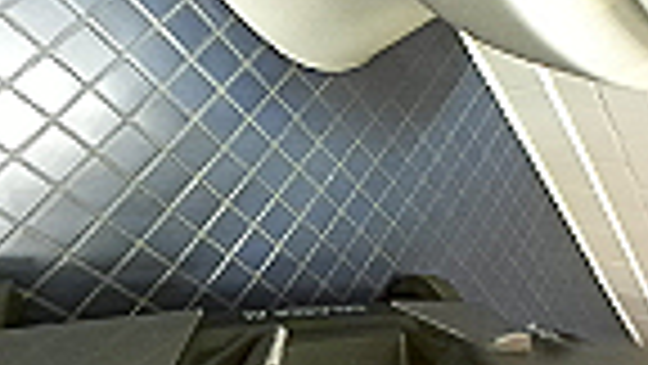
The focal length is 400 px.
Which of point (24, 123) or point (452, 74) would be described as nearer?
point (24, 123)

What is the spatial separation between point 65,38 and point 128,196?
0.593 ft

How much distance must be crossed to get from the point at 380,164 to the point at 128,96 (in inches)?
14.88

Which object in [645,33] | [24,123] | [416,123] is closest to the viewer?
[645,33]

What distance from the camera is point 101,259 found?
460mm

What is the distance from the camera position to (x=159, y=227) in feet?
1.61

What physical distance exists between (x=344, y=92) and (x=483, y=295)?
0.52m

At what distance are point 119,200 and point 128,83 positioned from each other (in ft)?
0.45

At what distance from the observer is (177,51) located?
0.49 metres

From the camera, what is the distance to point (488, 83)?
2.628 feet

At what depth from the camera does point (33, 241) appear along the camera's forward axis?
430 millimetres

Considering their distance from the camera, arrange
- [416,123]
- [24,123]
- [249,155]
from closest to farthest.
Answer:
1. [24,123]
2. [249,155]
3. [416,123]

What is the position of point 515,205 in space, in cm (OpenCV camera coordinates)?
(42.0, 4.9, 86.7)

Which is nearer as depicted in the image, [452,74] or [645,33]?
[645,33]

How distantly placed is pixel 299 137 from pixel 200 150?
0.14 m

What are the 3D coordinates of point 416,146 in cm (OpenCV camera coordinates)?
(16.2, -6.3, 70.3)

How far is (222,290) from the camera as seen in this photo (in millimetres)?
528

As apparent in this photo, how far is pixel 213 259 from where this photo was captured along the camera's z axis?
1.712 ft

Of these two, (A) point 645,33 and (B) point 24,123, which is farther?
(B) point 24,123

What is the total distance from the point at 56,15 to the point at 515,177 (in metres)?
0.84

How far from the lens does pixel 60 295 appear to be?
436mm

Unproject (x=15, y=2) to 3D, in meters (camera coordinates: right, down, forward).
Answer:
(-0.311, -0.182, 0.413)

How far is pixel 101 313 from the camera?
1.495ft
